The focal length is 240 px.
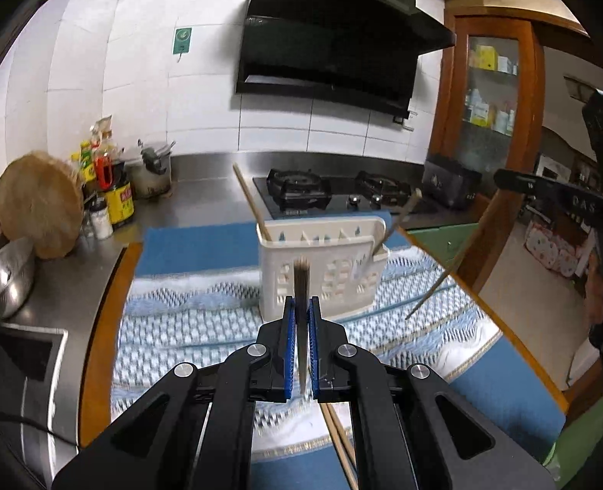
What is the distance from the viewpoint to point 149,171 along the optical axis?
0.664 meters

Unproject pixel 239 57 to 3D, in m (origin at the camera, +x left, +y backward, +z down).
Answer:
(0.243, -0.691, -0.735)

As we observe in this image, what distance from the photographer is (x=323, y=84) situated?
88.1 cm

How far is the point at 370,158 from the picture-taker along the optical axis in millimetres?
1191

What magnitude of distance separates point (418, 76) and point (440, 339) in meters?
1.407

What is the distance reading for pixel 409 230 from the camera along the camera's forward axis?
838mm

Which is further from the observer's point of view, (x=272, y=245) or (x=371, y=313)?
(x=371, y=313)

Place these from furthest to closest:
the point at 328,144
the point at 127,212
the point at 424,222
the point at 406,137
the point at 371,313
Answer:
the point at 406,137 → the point at 328,144 → the point at 424,222 → the point at 127,212 → the point at 371,313

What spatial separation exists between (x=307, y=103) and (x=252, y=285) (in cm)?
91.2

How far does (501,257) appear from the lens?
1169 mm

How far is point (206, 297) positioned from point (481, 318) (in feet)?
1.773

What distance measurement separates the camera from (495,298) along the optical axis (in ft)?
4.092

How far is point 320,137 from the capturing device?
106.9 centimetres

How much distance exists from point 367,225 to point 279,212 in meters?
0.415

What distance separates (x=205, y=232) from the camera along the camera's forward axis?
1.731 feet

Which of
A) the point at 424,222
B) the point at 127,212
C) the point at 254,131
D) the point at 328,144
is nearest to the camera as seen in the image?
the point at 127,212

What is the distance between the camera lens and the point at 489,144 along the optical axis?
3.084 feet

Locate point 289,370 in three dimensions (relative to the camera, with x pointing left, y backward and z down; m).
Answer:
(0.004, -0.075, 0.044)

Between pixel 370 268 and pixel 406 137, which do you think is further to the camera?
pixel 406 137

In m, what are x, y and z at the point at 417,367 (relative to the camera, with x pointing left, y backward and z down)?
(-0.039, -0.065, 0.041)

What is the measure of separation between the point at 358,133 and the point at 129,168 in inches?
41.93

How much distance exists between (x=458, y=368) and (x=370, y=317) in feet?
0.601
